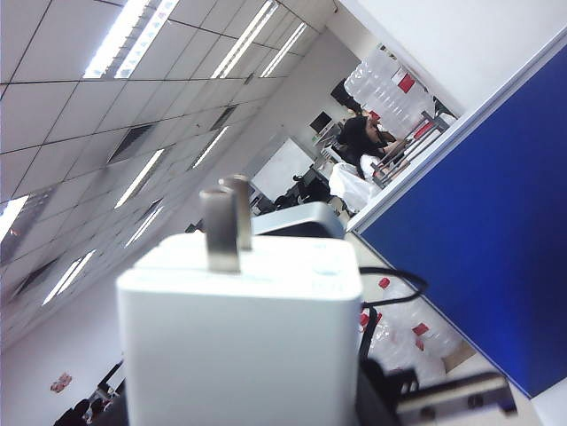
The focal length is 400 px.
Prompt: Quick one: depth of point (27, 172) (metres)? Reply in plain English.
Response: Along the camera's viewing axis, point (27, 172) is 2.919 m out.

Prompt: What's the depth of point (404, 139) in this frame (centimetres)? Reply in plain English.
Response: Looking through the camera, point (404, 139) is about 198.4 cm away.

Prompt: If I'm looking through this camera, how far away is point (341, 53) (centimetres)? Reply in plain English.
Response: The distance from the camera to point (341, 53) is 517.4 cm.

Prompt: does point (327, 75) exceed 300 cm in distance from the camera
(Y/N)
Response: Y

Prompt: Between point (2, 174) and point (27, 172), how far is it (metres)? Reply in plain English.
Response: A string stretched from point (27, 172) to point (2, 174) would measure 0.230 m.

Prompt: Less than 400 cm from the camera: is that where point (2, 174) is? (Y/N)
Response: Y

